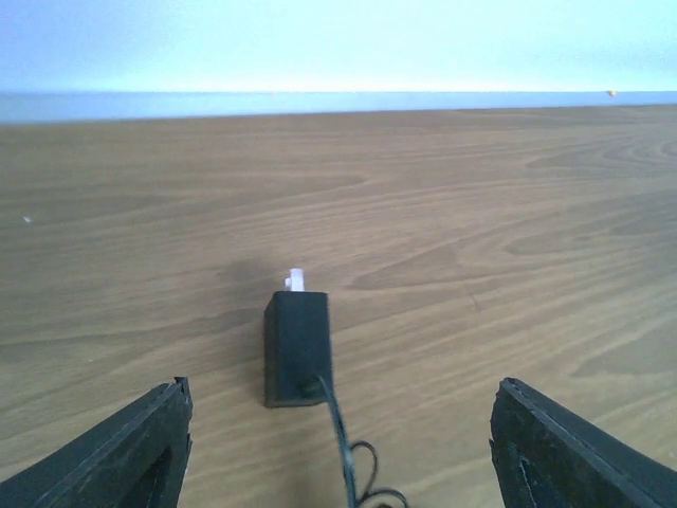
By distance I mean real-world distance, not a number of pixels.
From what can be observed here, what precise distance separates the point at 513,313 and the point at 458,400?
75mm

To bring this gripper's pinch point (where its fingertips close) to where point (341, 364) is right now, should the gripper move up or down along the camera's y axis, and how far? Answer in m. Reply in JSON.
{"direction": "down", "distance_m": 0.022}

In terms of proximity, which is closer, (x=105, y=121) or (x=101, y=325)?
(x=101, y=325)

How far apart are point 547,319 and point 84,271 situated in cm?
27.9

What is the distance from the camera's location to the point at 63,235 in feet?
0.673

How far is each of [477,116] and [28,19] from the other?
0.304 meters

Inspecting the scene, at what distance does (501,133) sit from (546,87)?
0.323ft

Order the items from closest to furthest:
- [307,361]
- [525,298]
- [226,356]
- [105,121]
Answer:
1. [307,361]
2. [226,356]
3. [105,121]
4. [525,298]

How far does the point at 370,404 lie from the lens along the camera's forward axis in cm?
21.7

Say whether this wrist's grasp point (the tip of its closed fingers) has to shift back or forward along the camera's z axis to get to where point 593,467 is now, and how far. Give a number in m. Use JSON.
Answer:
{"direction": "back", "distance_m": 0.037}

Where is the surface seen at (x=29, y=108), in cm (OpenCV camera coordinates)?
(-16.9, -8.2, 22.6)

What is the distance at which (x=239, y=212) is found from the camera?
240 millimetres

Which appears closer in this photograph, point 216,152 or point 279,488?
point 279,488

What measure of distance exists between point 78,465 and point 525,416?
75mm

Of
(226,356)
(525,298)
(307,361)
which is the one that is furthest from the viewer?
(525,298)

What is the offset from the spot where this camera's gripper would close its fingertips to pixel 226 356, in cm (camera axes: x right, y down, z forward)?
(-5.5, 1.4, 11.0)

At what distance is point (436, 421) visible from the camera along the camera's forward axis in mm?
224

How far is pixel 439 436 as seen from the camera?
22.2cm

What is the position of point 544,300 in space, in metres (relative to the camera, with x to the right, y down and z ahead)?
(0.143, 0.029, 0.284)

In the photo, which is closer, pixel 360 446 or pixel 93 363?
pixel 93 363

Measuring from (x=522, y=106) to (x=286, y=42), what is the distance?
23.6 centimetres

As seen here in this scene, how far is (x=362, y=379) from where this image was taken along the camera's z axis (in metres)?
0.222

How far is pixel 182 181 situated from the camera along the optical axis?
0.237 meters

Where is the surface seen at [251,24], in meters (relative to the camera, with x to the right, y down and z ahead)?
(-0.048, -0.131, 0.231)

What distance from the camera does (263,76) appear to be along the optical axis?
0.885ft

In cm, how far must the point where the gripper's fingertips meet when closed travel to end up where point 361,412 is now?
12.8

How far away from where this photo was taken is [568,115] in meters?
0.391
